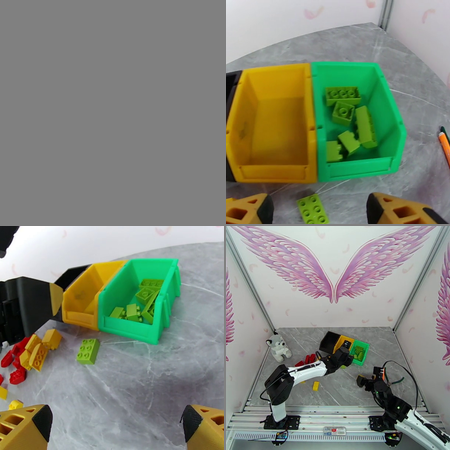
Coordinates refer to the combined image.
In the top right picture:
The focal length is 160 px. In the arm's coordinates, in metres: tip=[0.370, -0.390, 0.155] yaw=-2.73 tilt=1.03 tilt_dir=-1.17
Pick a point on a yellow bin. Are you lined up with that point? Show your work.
Yellow bin: at (270, 127)
Spot straight below the gripper: (319, 206)
Offset right in the image: about -0.087 m
Offset up in the image: about 0.132 m
Image right, in the arm's axes = (cos(yaw), sin(yaw)) = (cos(-2.73), sin(-2.73)) = (-0.916, -0.400)
Image up, in the arm's axes = (-sin(yaw), cos(yaw)) = (0.400, -0.916)
Move = offset right * image right + offset up * image up = -0.087 * (-0.916, -0.400) + 0.132 * (0.400, -0.916) = (0.132, -0.086) m
New position = tip + move = (0.370, -0.390) + (0.132, -0.086) = (0.502, -0.476) m
Length of the move = sqrt(0.132^2 + (-0.086)^2) = 0.158 m
Lined up (within 0.02 m)? 0.158 >= 0.02, so no
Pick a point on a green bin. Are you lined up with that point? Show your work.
Green bin: at (387, 116)
Spot straight below the gripper: (319, 206)
Offset right in the image: about 0.101 m
Offset up in the image: about 0.122 m
Image right, in the arm's axes = (cos(yaw), sin(yaw)) = (cos(-2.73), sin(-2.73)) = (-0.916, -0.400)
Image up, in the arm's axes = (-sin(yaw), cos(yaw)) = (0.400, -0.916)
Move = offset right * image right + offset up * image up = 0.101 * (-0.916, -0.400) + 0.122 * (0.400, -0.916) = (-0.044, -0.152) m
New position = tip + move = (0.370, -0.390) + (-0.044, -0.152) = (0.326, -0.542) m
Length of the move = sqrt((-0.044)^2 + (-0.152)^2) = 0.158 m
Lined up (within 0.02 m)? 0.158 >= 0.02, so no
